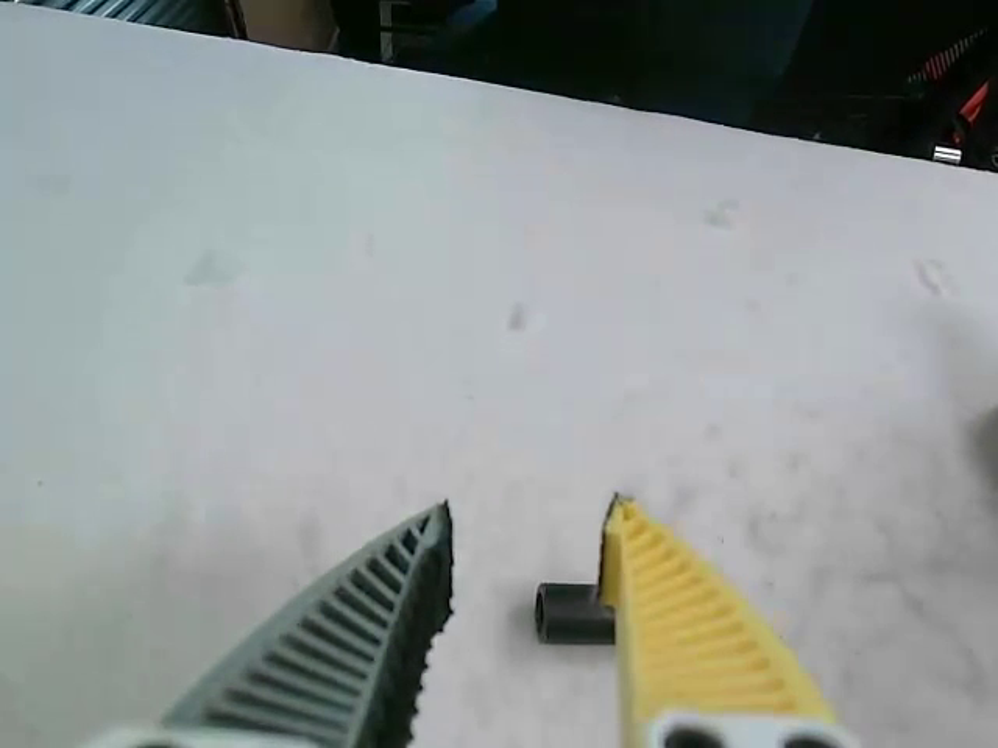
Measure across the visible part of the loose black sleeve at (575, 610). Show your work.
Real size ≈ 1.7 cm
Endpoints: (575, 583), (575, 644)
Size in pixels = 644 − 583 = 61 px
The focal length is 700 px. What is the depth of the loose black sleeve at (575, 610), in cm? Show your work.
Distance from the camera = focal length × real size / size in pixels = 700 × 1.7 / 61 = 19.5 cm
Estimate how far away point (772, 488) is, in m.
0.25
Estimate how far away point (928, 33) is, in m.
0.54
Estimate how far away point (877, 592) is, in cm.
23.2
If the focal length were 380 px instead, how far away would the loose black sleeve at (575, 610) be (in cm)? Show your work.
Distance from the camera = focal length × real size / size in pixels = 380 × 1.7 / 61 = 10.6 cm
